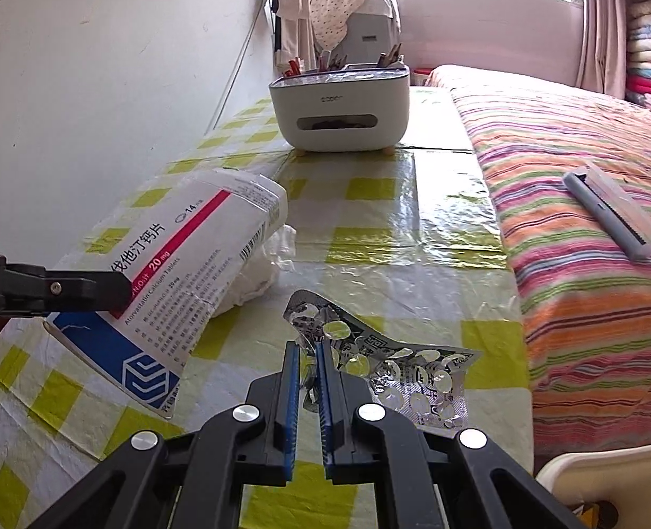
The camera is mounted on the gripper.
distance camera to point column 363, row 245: 11.9 in
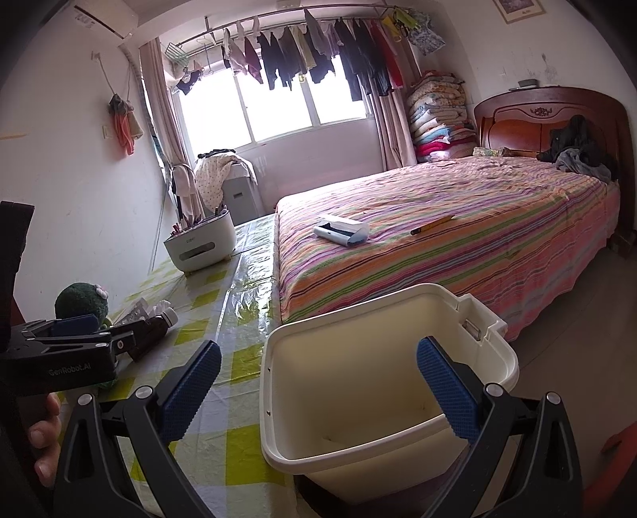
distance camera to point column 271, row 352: 9.9 in
